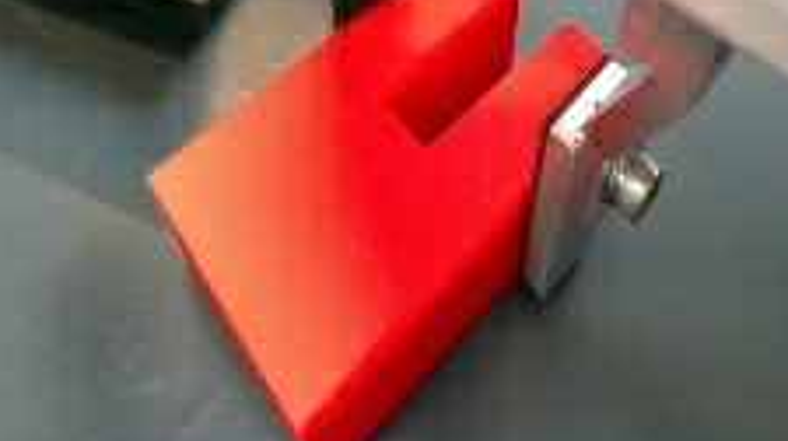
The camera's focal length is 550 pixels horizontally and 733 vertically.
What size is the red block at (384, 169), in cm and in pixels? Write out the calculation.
Actual span ≈ 11.1 cm
Edge pixels: (235, 334), (517, 23)
Span in pixels = √((517 - 235)² + (334 - 23)²) = 420 px
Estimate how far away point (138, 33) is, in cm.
17.9
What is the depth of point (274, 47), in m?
0.176
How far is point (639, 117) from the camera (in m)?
0.104
